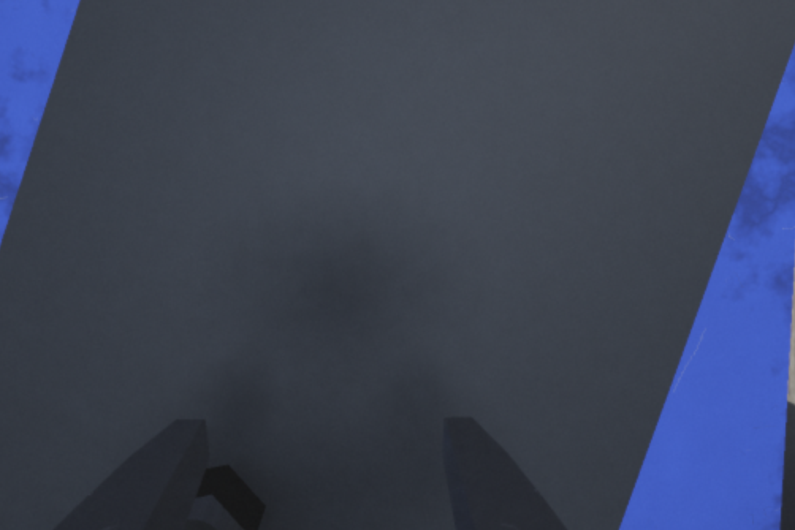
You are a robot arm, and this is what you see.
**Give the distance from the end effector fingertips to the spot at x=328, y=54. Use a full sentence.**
The straight-line distance between the gripper tips and the spot at x=328, y=54 is 0.136 metres.

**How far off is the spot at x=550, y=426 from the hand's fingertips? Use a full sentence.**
From the end effector fingertips to the spot at x=550, y=426 it is 0.117 metres.

